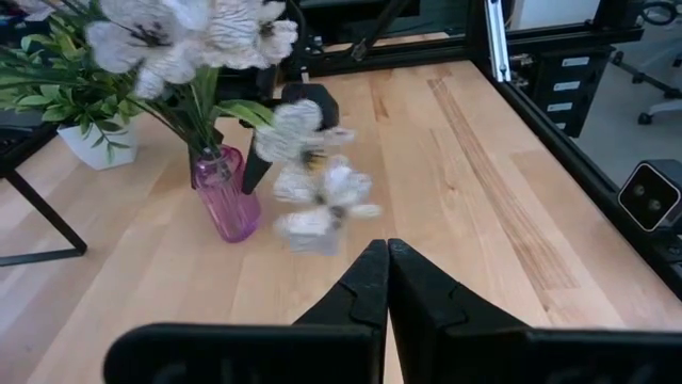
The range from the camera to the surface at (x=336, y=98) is 56.3 cm.
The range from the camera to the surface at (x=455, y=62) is 62.9 cm.
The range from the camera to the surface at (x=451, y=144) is 42.7 cm.
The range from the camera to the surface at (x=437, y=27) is 89.1 cm.
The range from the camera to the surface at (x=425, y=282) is 7.4 cm.
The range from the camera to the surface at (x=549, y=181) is 35.6 cm.
